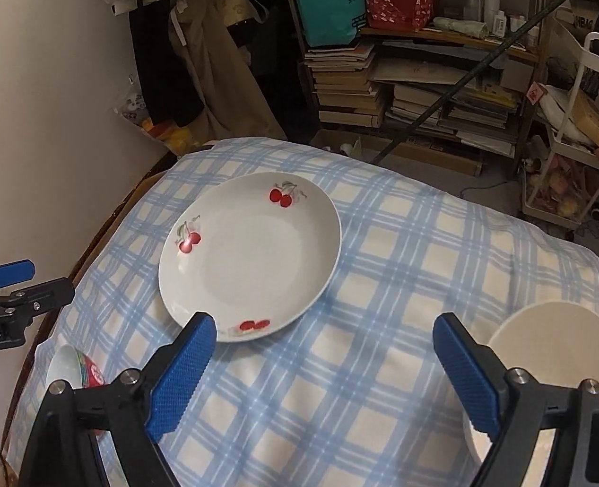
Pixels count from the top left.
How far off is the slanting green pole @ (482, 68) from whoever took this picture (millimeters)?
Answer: 488mm
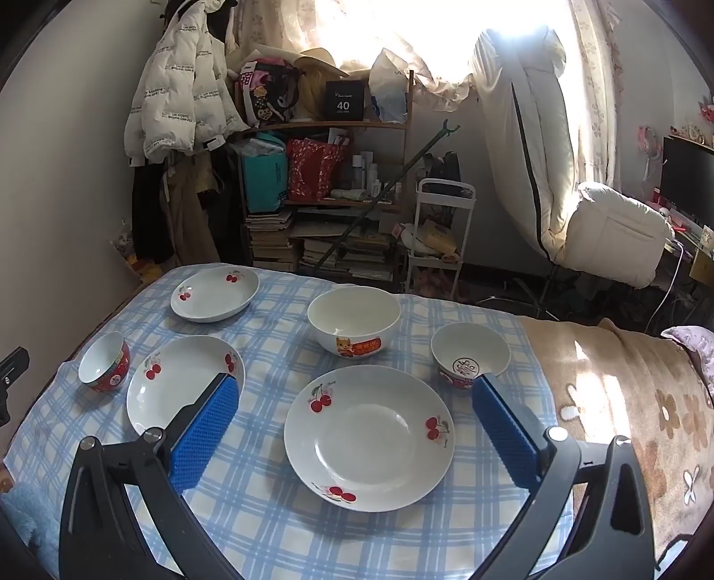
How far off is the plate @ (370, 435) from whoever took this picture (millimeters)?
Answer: 295mm
